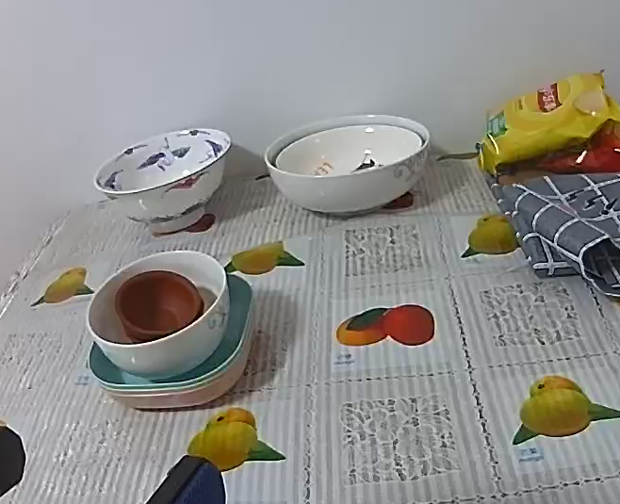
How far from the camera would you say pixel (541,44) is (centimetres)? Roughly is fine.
70 cm
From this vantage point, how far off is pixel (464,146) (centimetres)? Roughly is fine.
78 cm
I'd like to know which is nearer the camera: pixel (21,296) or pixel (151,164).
pixel (21,296)
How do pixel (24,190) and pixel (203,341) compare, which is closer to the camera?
pixel (203,341)
